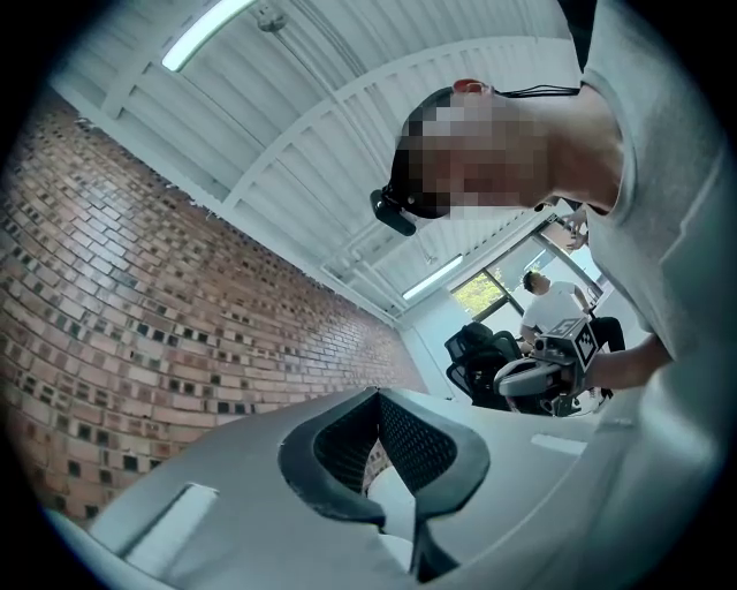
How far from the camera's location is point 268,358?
0.850 metres

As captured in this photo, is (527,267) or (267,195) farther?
(527,267)

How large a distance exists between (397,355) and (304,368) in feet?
6.313

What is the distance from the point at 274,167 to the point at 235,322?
1.412 m

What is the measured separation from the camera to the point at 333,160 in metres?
1.404

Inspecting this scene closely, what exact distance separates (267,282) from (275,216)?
34.69 inches

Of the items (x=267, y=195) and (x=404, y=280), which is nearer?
(x=267, y=195)

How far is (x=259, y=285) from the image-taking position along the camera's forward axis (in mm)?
1104

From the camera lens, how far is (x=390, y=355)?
2.418m

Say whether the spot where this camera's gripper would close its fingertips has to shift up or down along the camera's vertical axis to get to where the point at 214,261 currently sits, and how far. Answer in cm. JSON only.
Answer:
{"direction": "up", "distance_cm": 26.9}

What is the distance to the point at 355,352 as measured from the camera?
1671 millimetres

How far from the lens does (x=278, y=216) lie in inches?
63.72

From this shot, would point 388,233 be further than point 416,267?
No

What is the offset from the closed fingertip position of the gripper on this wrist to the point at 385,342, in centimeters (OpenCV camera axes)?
(22.2, 64.9, 242.3)

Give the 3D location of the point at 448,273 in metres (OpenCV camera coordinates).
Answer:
(1.574, -0.445, 3.280)

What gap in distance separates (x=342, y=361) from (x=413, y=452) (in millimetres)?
1449

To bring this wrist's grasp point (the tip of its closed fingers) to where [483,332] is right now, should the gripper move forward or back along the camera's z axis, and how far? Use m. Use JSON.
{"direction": "forward", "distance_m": 0.839}

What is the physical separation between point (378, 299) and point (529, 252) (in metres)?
3.482

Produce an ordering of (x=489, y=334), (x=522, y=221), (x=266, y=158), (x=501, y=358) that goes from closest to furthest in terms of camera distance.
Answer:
(x=501, y=358) → (x=489, y=334) → (x=266, y=158) → (x=522, y=221)

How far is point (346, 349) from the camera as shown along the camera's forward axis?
1.559 m

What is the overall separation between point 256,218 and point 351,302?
1.555 metres

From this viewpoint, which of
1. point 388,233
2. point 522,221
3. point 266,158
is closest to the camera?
point 266,158

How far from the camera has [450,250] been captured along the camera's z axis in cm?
297.8

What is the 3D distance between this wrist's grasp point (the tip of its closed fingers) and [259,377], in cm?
90.9

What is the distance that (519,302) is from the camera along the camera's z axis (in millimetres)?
2765

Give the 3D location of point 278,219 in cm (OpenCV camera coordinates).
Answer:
(-98.0, -81.8, 164.4)

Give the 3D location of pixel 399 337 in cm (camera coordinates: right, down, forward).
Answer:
(57.6, 81.4, 334.0)
